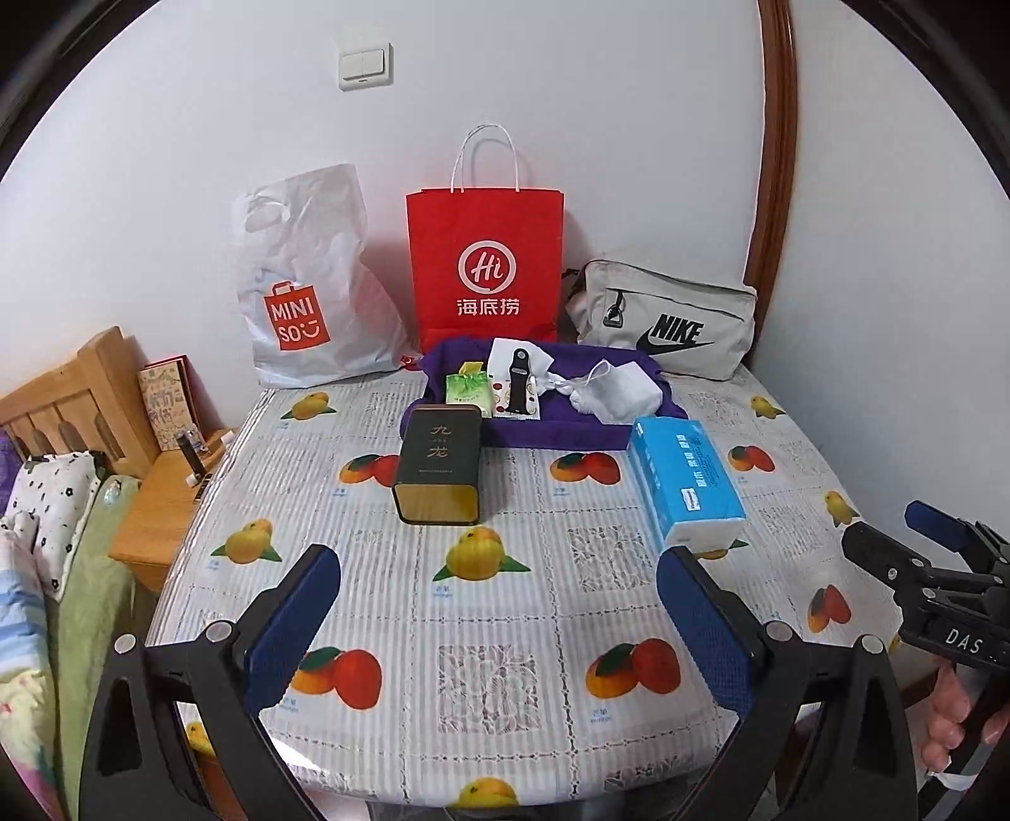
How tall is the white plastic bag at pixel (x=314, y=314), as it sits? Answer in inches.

12.3 in

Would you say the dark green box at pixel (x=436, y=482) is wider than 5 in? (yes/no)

No

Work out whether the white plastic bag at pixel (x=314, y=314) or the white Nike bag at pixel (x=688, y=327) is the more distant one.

The white Nike bag

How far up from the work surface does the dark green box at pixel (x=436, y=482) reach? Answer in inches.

2.5 in

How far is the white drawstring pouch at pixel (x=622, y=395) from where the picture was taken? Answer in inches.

20.0 in

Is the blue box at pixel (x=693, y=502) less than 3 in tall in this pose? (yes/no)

Yes

